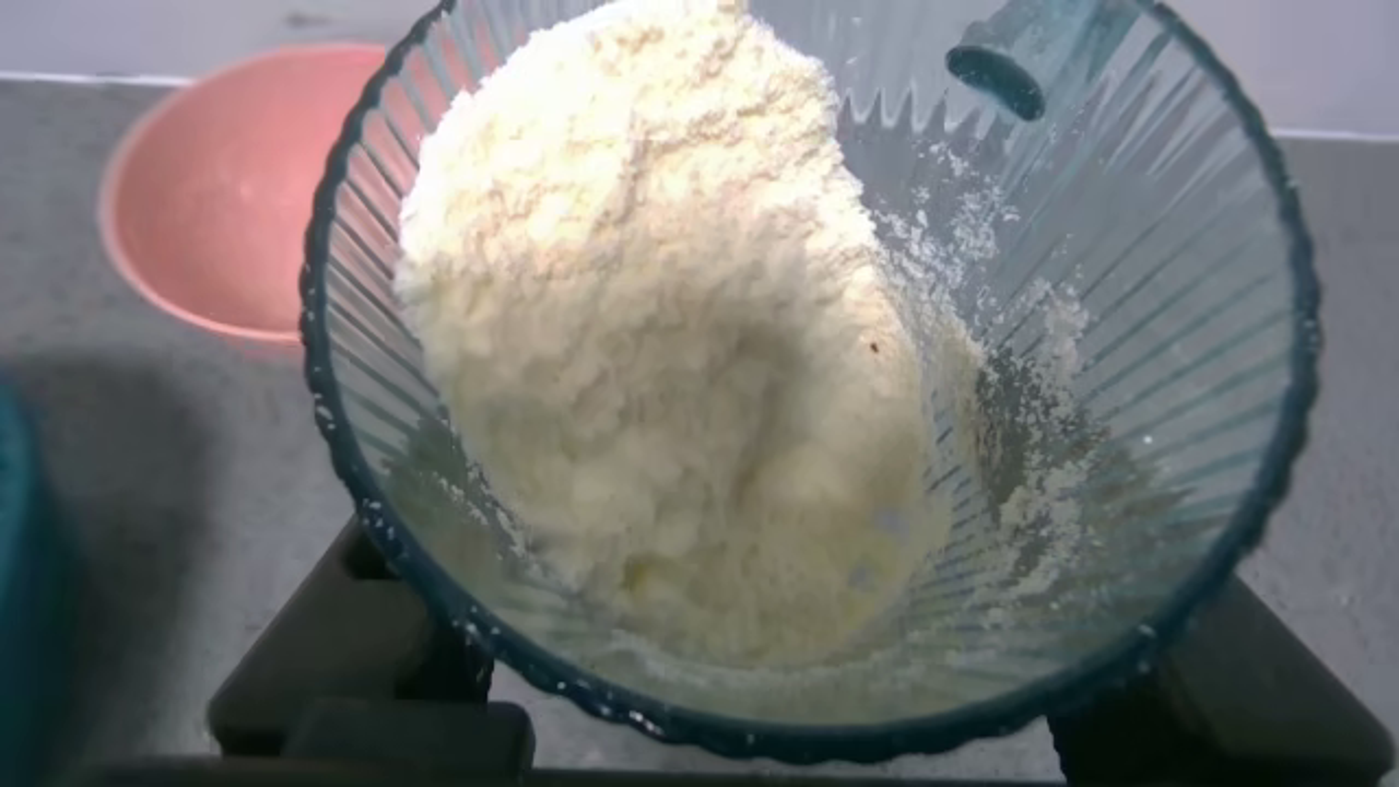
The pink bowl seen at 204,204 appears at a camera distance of 0.279 m.
